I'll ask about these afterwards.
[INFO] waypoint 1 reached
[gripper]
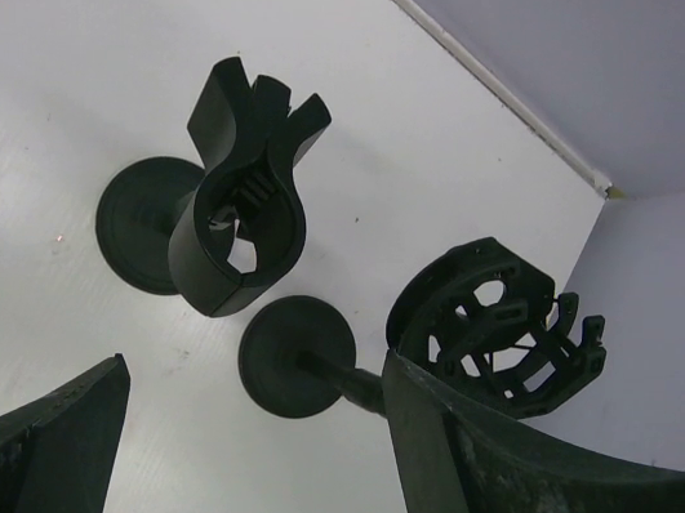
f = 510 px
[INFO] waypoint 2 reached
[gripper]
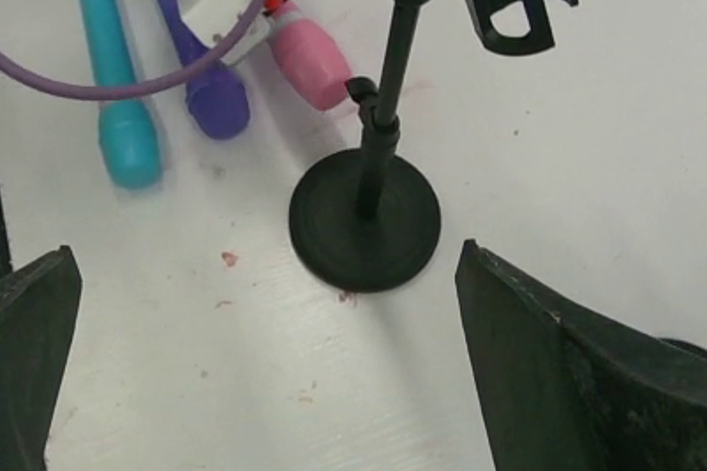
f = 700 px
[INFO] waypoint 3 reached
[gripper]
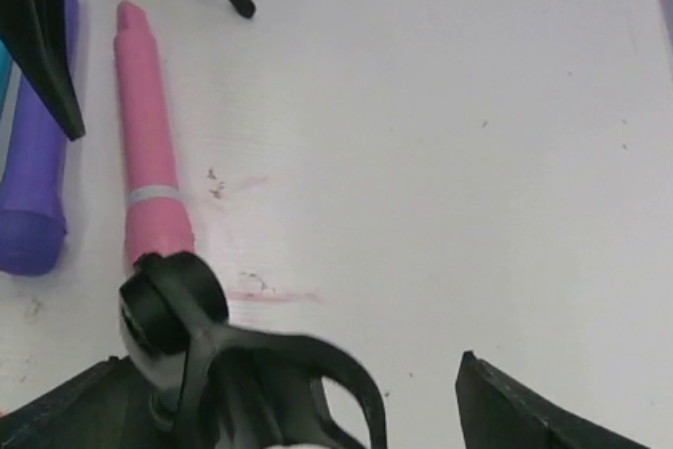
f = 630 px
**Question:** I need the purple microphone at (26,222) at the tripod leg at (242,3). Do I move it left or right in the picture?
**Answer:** right

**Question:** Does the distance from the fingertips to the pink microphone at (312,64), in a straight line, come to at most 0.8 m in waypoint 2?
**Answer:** Yep

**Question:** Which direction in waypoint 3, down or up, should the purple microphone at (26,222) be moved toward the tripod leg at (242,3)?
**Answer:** up

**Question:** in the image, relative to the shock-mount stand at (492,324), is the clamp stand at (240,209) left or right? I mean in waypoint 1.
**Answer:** left

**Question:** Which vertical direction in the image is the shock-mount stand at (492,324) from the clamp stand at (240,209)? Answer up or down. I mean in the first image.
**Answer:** down

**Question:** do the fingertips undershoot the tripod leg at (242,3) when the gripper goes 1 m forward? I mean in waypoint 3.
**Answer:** Nope

